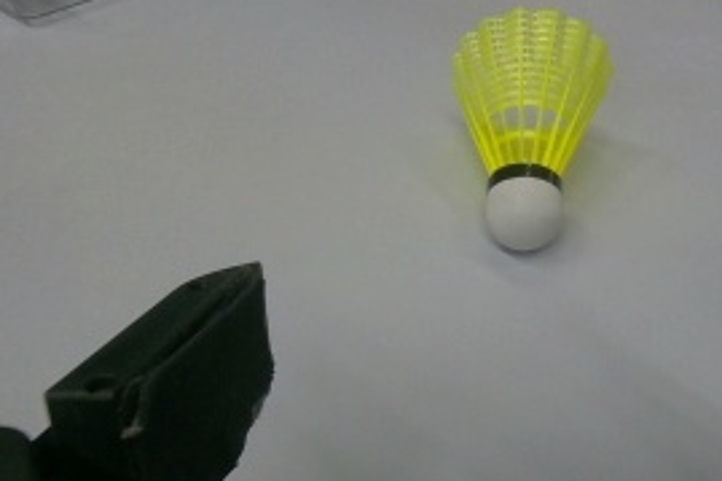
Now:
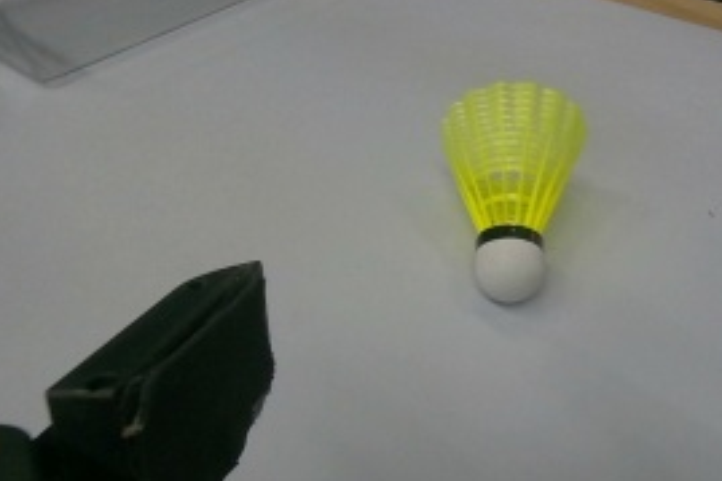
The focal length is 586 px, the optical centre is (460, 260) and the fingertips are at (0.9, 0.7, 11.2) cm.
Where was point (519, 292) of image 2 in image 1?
[534, 239]
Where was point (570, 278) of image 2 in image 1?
[588, 229]
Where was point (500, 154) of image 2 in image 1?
[517, 87]
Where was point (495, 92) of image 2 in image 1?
[513, 20]
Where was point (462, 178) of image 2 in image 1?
[474, 115]
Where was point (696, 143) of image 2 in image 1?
out of view
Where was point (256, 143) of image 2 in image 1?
[253, 89]
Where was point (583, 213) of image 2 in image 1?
[603, 164]
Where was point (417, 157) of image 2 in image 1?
[424, 103]
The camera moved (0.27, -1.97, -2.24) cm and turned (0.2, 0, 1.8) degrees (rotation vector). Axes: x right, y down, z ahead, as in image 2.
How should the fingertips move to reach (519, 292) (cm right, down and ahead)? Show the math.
Match in image 1: (534, 239)
Lens distortion: small
Without the rotation = (534, 239) rotated by (-0.2, 0, -1.8) degrees = (533, 239)
Disparity in y = 239 - 292 = -53 px
Pixels from centre = 239 - 260 = -21 px
Depth = (focal length * move down - pixels from centre * move ahead) / disparity = (586 * (-1.97) - (-21) * (-2.24)) / (-53) = (-1154.42 - 47.04) / (-53) = -1201.46 / (-53) = 22.7 cm
Right of the camera = (x - centre x) * depth / focal length = (519 - 460) * 22.7 / 586 = 2.3 cm
Down from the camera = (y - centre y) * depth / focal length = (292 - 260) * 22.7 / 586 = 1.2 cm
Offset = (right, down, depth) - fingertips = (2.3, 1.2, 22.7) - (0.9, 0.7, 11.2) = (1.4, 0.5, 11.5) cm
Between the fingers? no
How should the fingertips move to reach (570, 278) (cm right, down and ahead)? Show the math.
Match in image 1: (588, 229)
Lens distortion: small
Without the rotation = (588, 229) rotated by (-0.2, 0, -1.8) degrees = (587, 227)
Disparity in y = 227 - 278 = -51 px
Pixels from centre = 227 - 260 = -33 px
Depth = (focal length * move down - pixels from centre * move ahead) / disparity = (586 * (-1.97) - (-33) * (-2.24)) / (-51) = (-1154.42 - 73.92) / (-51) = -1228.34 / (-51) = 24.1 cm
Right of the camera = (x - centre x) * depth / focal length = (570 - 460) * 24.1 / 586 = 4.5 cm
Down from the camera = (y - centre y) * depth / focal length = (278 - 260) * 24.1 / 586 = 0.7 cm
Offset = (right, down, depth) - fingertips = (4.5, 0.7, 24.1) - (0.9, 0.7, 11.2) = (3.6, 0.0, 12.9) cm
Between the fingers? no
